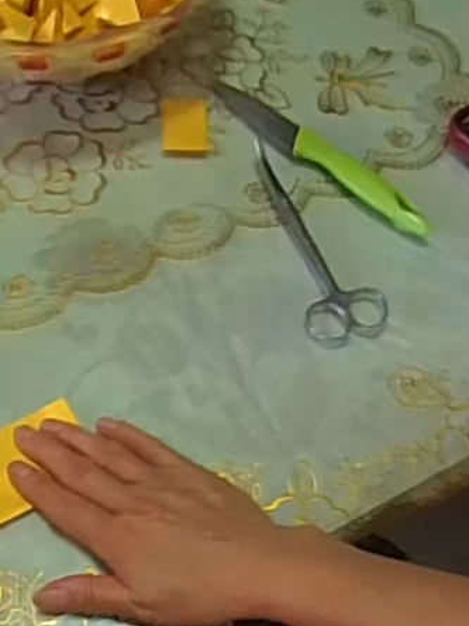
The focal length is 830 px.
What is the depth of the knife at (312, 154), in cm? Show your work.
Opposite edges: (208, 84), (428, 227)
True size parallel to the image plane ≈ 17.8 cm
Size in the image = √((428 - 208)² + (227 - 84)²) = 262 px
Distance = focal length · true size / size in the image = 830 · 17.8 / 262 = 56.4 cm
